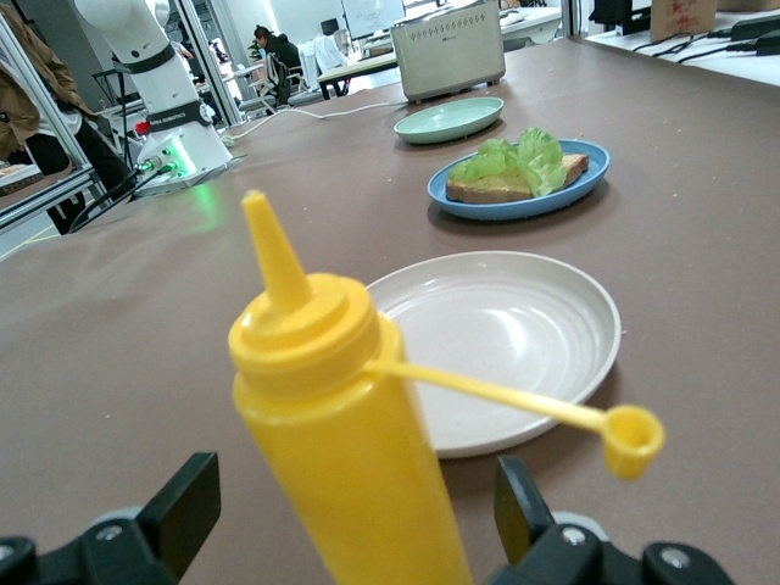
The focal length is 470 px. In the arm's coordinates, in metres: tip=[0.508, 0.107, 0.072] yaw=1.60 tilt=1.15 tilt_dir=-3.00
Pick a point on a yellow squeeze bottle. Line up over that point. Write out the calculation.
Yellow squeeze bottle: at (335, 446)
Going straight down, the gripper lands at: (414, 580)
Error right in the picture ≈ 0.010 m, after correcting for the viewing angle (in raw pixels, the point is left of the landing spot)
Error up in the picture ≈ -0.035 m, after correcting for the viewing angle (in raw pixels, the point is above the landing spot)
Picture right, in the arm's axes = (cos(yaw), sin(yaw)) = (cos(1.60), sin(1.60)) = (-0.029, 1.000)
Picture up, in the arm's axes = (-sin(yaw), cos(yaw)) = (-1.000, -0.029)
Move = error right × picture right + error up × picture up = 0.010 × (-0.029, 1.000) + (-0.035) × (-1.000, -0.029) = (0.035, 0.011) m
New position = tip + move = (0.508, 0.107) + (0.035, 0.011) = (0.543, 0.118) m
Length of the move = √(0.035² + 0.011²) = 0.037 m
Lined up to begin with (within 0.02 m)? 0.037 ≥ 0.02, so no
